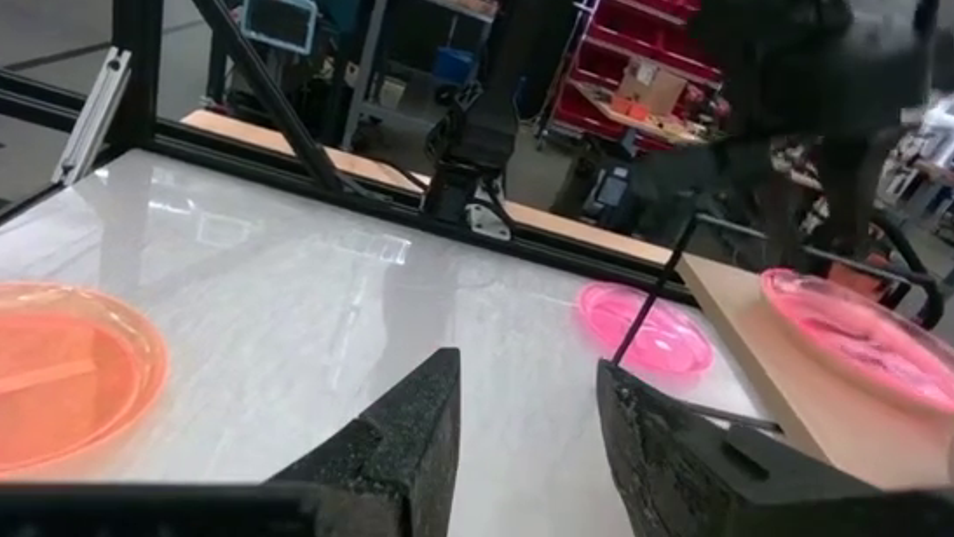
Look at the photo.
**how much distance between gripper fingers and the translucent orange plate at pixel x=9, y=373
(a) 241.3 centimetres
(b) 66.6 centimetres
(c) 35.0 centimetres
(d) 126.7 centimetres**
c

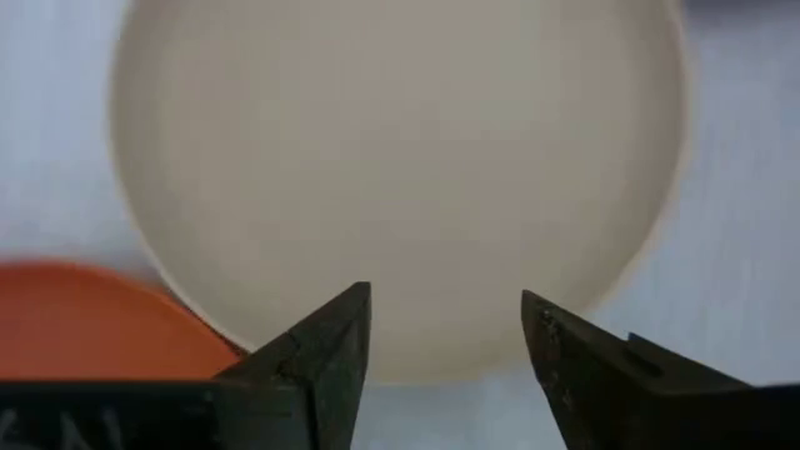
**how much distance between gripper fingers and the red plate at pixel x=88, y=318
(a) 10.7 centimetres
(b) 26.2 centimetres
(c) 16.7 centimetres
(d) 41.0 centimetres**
c

